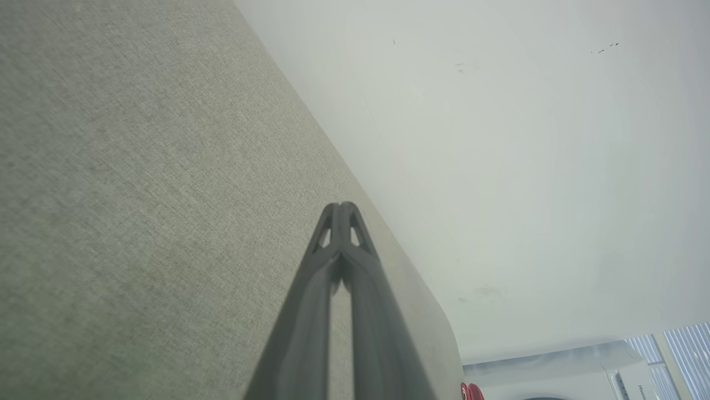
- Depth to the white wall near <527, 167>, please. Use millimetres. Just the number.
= 644
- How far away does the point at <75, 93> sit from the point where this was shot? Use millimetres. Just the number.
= 138
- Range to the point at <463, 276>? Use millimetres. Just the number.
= 871
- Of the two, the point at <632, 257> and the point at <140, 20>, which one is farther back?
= point at <632, 257>
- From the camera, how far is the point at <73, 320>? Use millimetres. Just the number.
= 110
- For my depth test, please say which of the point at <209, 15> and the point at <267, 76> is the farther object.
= point at <267, 76>
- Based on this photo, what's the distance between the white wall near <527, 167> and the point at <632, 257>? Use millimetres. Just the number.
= 495
